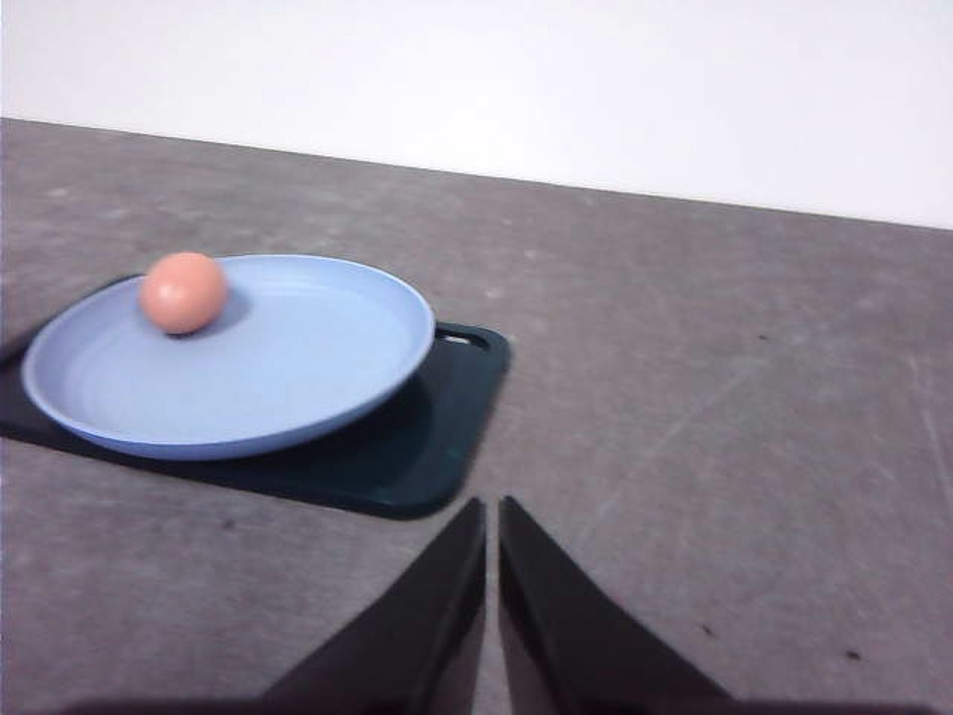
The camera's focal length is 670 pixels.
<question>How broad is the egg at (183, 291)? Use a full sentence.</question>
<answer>The span of the egg at (183, 291) from edge to edge is 5 cm.</answer>
